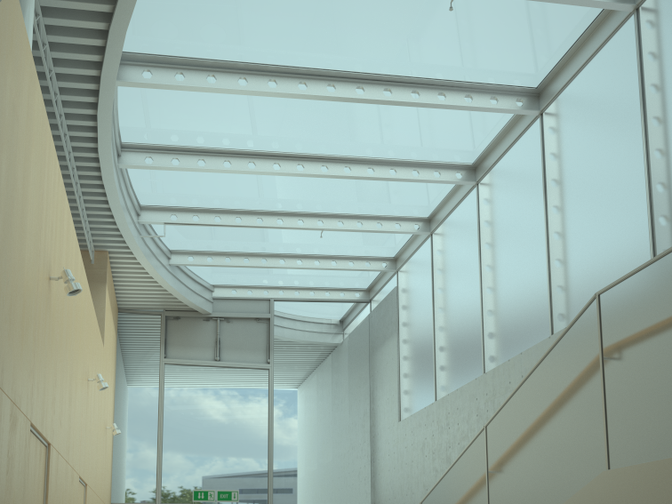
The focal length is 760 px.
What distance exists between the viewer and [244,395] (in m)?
13.8

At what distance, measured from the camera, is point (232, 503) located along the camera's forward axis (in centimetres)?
1294

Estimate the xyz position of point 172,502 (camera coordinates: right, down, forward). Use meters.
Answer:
(-2.89, 4.32, 12.72)

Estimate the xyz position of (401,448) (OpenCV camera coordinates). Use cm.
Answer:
(108, 319, 1216)

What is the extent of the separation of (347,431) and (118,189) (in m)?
6.64

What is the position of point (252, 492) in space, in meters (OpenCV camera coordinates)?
(-1.52, 4.25, 13.10)

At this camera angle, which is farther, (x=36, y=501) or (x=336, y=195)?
(x=336, y=195)

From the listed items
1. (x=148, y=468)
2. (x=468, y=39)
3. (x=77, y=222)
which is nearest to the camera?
(x=468, y=39)

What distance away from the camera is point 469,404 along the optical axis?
31.7 ft

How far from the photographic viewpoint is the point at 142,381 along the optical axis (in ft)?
44.1

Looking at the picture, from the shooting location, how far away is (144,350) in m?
13.7

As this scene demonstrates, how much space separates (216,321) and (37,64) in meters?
7.72

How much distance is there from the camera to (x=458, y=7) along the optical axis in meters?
7.54

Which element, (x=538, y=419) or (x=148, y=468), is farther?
(x=148, y=468)

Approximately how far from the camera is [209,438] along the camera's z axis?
524 inches

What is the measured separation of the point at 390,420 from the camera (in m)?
12.9

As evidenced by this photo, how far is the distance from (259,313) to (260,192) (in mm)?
4135

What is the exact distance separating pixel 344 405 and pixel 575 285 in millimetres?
7338

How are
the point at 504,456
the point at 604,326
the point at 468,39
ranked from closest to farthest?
1. the point at 604,326
2. the point at 504,456
3. the point at 468,39

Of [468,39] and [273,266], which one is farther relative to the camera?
[273,266]

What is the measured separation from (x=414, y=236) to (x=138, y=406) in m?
5.65

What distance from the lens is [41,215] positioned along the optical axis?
513 centimetres

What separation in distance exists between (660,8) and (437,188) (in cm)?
440
